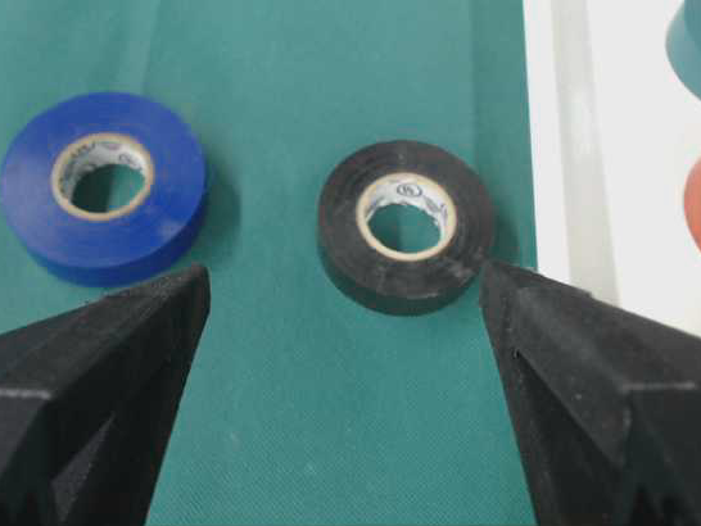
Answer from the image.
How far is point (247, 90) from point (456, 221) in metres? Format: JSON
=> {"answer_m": 0.107}
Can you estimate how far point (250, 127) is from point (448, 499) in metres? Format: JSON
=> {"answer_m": 0.164}
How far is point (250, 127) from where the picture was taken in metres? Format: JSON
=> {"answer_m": 0.339}
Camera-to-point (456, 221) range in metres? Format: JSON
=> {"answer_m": 0.307}
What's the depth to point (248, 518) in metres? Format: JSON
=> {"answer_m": 0.274}
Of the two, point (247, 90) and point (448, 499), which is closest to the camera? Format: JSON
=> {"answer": "point (448, 499)"}
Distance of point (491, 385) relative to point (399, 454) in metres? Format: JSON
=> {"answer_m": 0.042}
